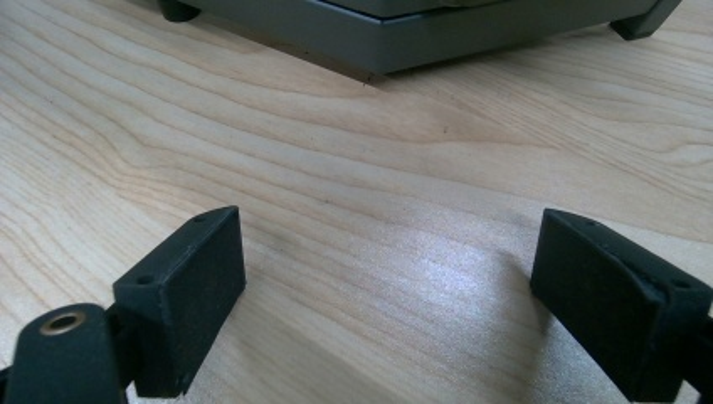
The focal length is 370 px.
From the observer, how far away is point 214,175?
9.7 cm

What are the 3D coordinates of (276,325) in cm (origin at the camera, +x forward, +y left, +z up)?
(7.8, 1.7, -2.6)

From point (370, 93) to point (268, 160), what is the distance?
3.9cm

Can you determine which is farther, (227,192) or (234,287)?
(227,192)

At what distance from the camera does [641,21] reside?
0.410 feet

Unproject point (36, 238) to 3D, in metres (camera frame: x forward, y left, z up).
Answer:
(0.087, 0.077, -0.009)

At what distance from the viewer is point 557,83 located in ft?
0.388

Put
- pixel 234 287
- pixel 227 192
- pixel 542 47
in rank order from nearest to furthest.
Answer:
1. pixel 234 287
2. pixel 227 192
3. pixel 542 47

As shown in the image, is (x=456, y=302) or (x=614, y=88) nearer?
(x=456, y=302)

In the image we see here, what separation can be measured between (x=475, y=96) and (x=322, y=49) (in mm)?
49

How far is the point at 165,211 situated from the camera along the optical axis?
91 millimetres

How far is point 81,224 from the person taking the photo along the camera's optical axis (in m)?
0.089

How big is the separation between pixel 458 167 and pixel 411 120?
2.1 centimetres

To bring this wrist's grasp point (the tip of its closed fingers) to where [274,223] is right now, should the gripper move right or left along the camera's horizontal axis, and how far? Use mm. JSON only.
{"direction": "left", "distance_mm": 29}

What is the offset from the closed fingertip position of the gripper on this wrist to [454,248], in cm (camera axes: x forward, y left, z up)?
(-2.4, -1.5, -0.5)

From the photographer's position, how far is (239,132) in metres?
0.105

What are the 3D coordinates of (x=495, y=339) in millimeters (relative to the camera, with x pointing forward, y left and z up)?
(78, -30, -29)

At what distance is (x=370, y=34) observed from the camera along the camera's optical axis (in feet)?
0.312

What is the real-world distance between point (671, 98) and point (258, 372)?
0.145 m

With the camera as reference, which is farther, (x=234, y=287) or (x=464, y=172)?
(x=464, y=172)

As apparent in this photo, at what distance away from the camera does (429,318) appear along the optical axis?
0.261 feet

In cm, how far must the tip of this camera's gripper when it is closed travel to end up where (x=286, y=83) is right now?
5.4

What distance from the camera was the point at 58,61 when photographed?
0.118 metres

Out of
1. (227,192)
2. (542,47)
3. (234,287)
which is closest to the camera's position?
(234,287)

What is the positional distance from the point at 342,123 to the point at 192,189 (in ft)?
0.147

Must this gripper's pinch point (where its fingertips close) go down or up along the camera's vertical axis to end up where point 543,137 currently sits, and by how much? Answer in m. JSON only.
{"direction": "up", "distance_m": 0.026}
